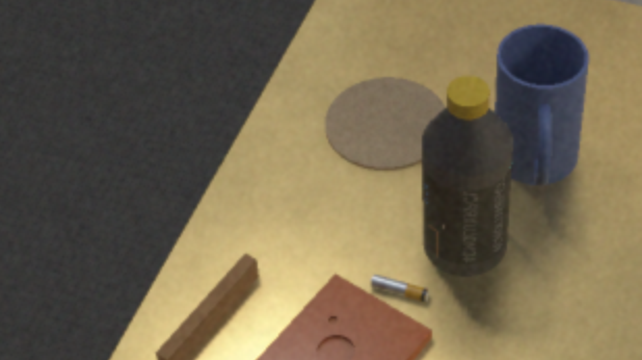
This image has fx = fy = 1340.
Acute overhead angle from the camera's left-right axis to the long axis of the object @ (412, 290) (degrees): 22
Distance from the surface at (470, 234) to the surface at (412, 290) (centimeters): 6
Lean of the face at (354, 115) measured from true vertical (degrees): 90
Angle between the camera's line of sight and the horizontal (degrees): 49
